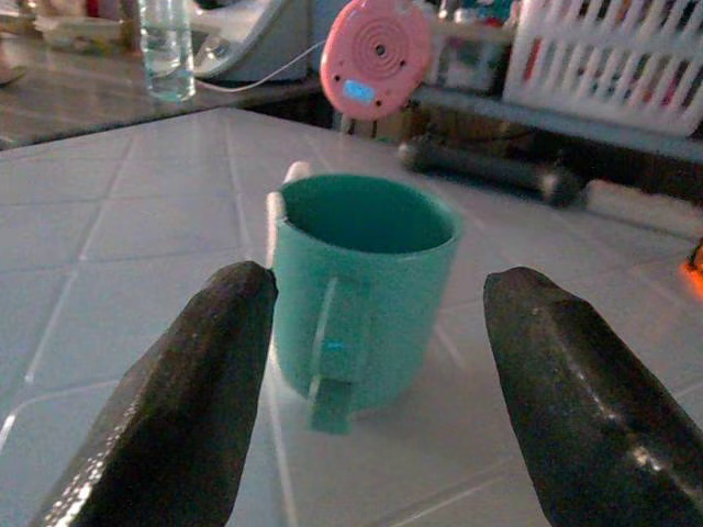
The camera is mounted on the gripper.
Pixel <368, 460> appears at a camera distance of 18.4 cm.
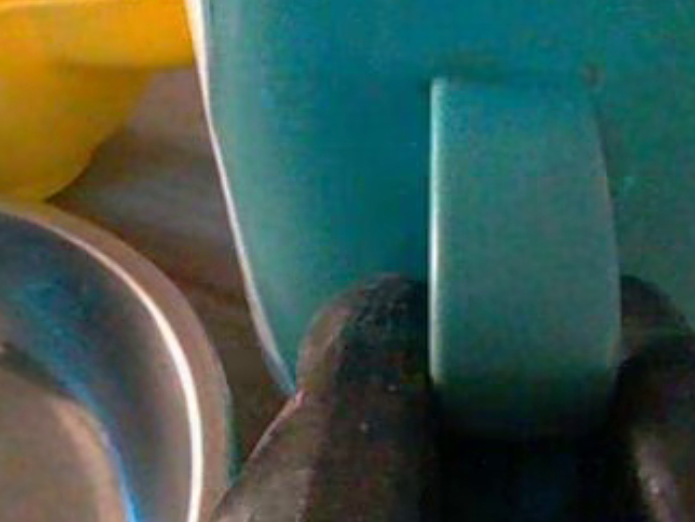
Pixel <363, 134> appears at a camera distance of 8.7 cm.
